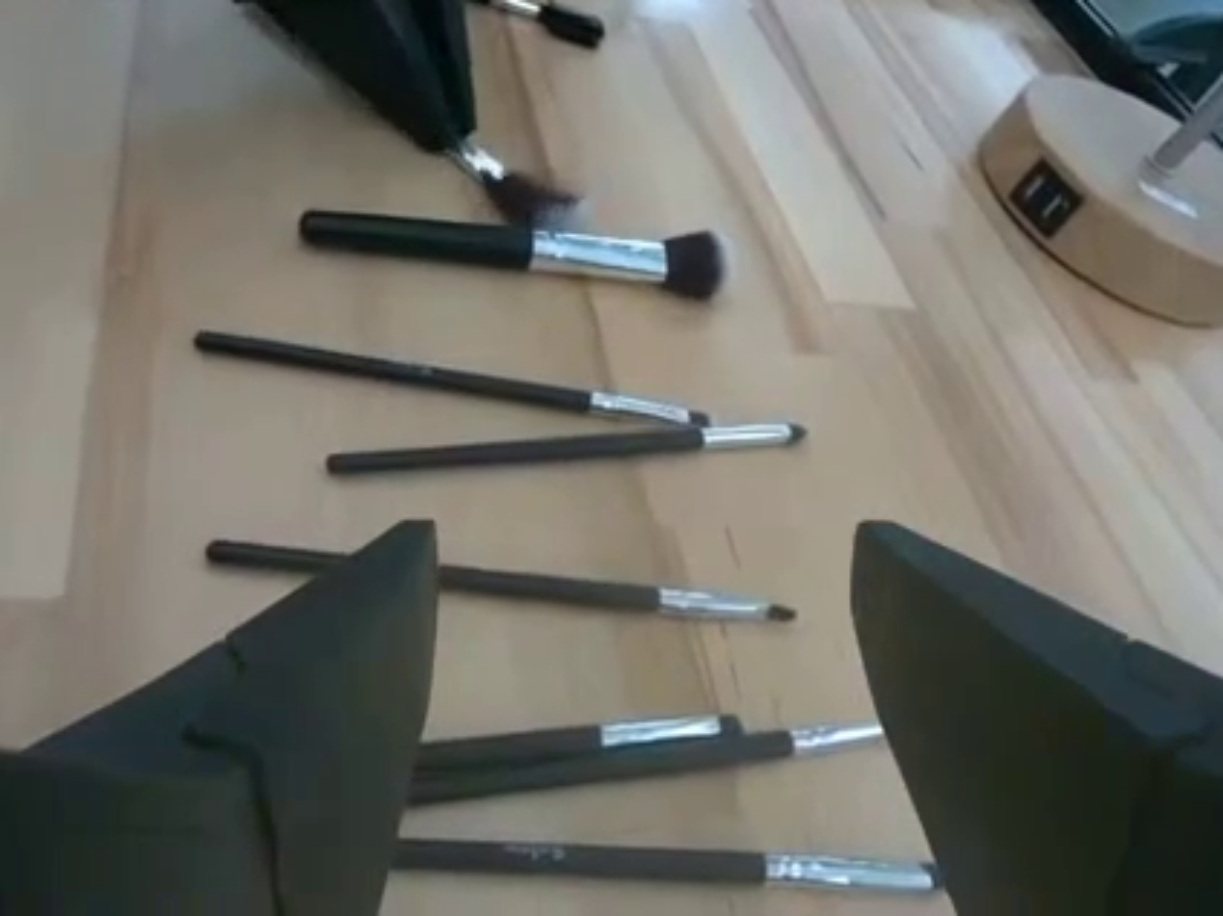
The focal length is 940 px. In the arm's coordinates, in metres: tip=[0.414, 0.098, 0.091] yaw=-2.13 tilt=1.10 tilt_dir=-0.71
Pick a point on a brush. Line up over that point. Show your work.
Brush: pixel (677, 264)
Where the gripper would land: (465, 830)
Gap right in the image ~ 0.057 m
Gap up in the image ~ 0.178 m
Image right, in the arm's axes = (cos(yaw), sin(yaw)) = (cos(-2.13), sin(-2.13)) = (-0.531, -0.848)
Image up, in the arm's axes = (-sin(yaw), cos(yaw)) = (0.848, -0.531)
Move = gap right * image right + gap up * image up = 0.057 * (-0.531, -0.848) + 0.178 * (0.848, -0.531) = (0.121, -0.143) m
Target = tip + move = (0.414, 0.098) + (0.121, -0.143) = (0.535, -0.045) m
Length of the move = sqrt(0.121**2 + (-0.143)**2) = 0.187 m
Already lined up (within 0.02 m)? 0.187 >= 0.02, so no
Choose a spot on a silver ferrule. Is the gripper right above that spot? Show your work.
Silver ferrule: pixel (568, 252)
Where the gripper would land: (465, 830)
Gap right in the image ~ 0.018 m
Gap up in the image ~ 0.171 m
Image right, in the arm's axes = (cos(yaw), sin(yaw)) = (cos(-2.13), sin(-2.13)) = (-0.531, -0.848)
Image up, in the arm's axes = (-sin(yaw), cos(yaw)) = (0.848, -0.531)
Move = gap right * image right + gap up * image up = 0.018 * (-0.531, -0.848) + 0.171 * (0.848, -0.531) = (0.135, -0.106) m
Target = tip + move = (0.414, 0.098) + (0.135, -0.106) = (0.549, -0.008) m
Length of the move = sqrt(0.135**2 + (-0.106)**2) = 0.172 m
Lined up (within 0.02 m)? 0.172 >= 0.02, so no
